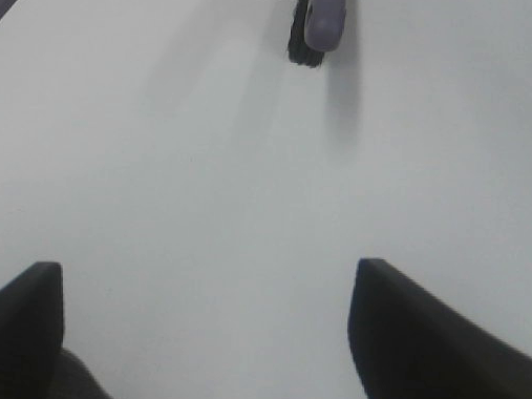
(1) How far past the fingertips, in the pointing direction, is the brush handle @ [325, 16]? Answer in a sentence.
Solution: The remaining forward travel before the fingers are even with the brush handle @ [325, 16] is 30.5 cm.
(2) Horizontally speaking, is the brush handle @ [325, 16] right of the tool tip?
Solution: yep
